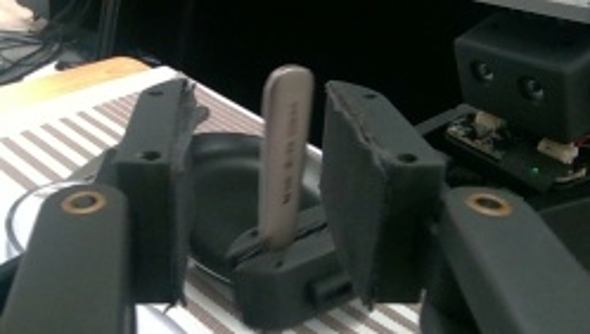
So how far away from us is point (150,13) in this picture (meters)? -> 1.634 m
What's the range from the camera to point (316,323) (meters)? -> 0.384 m
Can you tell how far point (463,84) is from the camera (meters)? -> 0.190 m
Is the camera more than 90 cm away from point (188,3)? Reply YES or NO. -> YES
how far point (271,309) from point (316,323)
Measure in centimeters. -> 24.8 cm
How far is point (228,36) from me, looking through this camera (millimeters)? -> 1534 mm
